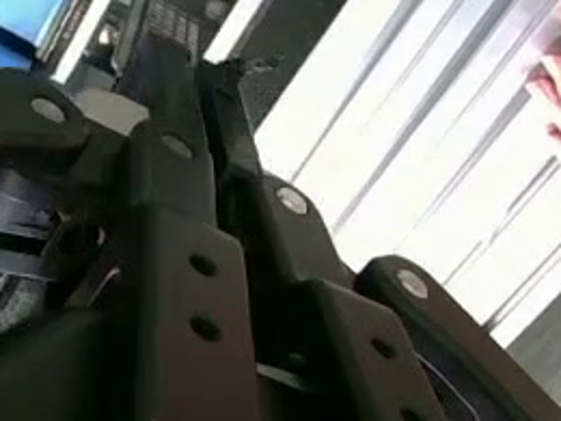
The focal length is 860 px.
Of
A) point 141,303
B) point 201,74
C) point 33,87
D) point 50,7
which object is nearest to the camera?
point 141,303

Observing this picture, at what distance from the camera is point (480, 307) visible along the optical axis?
21.73 inches

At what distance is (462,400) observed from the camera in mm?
111

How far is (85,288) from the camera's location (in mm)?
103

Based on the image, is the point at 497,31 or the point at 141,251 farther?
the point at 497,31

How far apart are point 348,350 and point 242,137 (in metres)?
0.061

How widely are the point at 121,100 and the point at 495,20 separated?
341 mm

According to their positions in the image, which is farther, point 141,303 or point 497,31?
point 497,31

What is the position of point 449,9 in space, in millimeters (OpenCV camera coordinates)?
(82, -100, 438)

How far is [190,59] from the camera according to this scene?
16.0 centimetres

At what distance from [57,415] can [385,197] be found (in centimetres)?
43.8

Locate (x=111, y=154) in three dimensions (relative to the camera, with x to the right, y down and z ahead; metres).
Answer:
(-0.025, -0.008, 0.123)

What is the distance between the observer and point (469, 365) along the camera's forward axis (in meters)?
0.111

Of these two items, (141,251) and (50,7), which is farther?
(50,7)

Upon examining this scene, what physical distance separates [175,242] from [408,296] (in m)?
0.038

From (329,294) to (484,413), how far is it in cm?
2.4

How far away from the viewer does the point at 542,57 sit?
0.444 metres

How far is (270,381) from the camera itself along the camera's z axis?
0.095 m

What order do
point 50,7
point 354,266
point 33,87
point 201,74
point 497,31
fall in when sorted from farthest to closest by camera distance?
1. point 354,266
2. point 497,31
3. point 50,7
4. point 201,74
5. point 33,87

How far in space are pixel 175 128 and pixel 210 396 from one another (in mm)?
63

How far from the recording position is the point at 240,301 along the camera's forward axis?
3.60 inches

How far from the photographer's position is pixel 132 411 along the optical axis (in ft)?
0.233

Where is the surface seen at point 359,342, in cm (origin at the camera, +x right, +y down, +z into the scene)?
(0.8, 1.4, 9.5)
